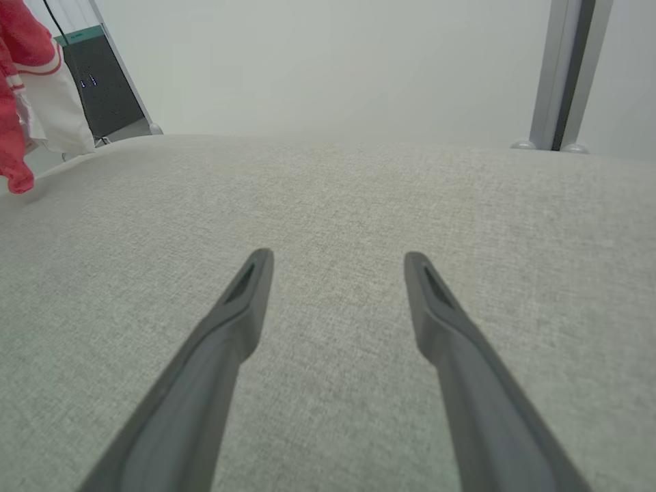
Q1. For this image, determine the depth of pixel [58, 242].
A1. About 255 mm

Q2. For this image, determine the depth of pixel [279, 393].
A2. About 126 mm

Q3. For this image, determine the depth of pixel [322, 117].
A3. About 668 mm

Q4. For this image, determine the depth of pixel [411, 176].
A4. About 245 mm

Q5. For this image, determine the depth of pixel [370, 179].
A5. About 252 mm

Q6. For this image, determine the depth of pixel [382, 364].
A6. About 128 mm

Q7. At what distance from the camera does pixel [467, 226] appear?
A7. About 184 mm

